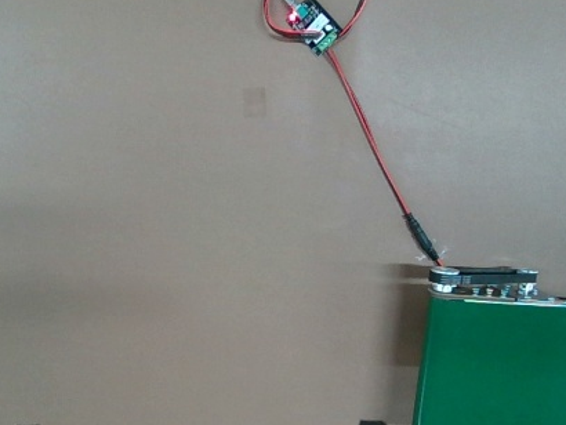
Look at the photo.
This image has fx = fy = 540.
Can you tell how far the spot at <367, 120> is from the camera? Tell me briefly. About 22.4in.
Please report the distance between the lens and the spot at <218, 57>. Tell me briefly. 21.4in from the camera.
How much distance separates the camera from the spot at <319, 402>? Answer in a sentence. The depth is 23.8in.
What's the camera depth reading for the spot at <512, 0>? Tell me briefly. Around 22.4in.
